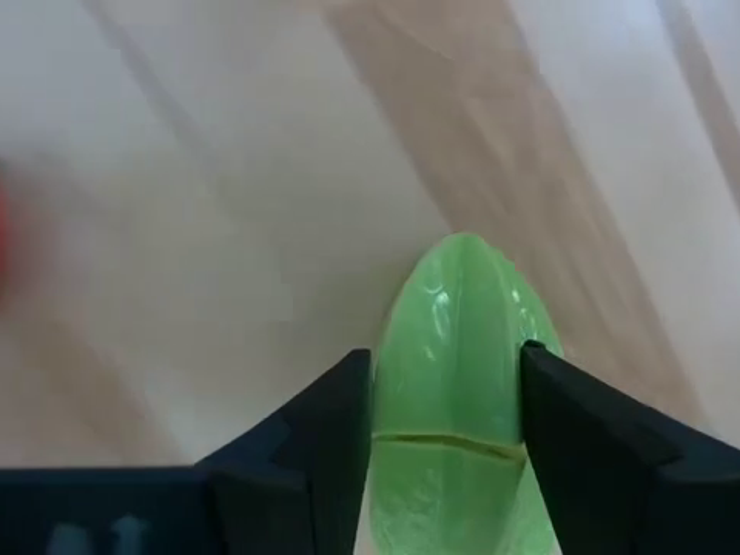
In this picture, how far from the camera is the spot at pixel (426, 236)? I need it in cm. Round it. roughly 13 cm
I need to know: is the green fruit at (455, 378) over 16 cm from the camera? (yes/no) no
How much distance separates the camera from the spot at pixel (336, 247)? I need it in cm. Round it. roughly 13 cm
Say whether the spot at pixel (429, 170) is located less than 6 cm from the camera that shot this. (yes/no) no
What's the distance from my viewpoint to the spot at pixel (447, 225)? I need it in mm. roughly 135 mm
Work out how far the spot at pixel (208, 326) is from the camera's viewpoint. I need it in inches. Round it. roughly 5 in
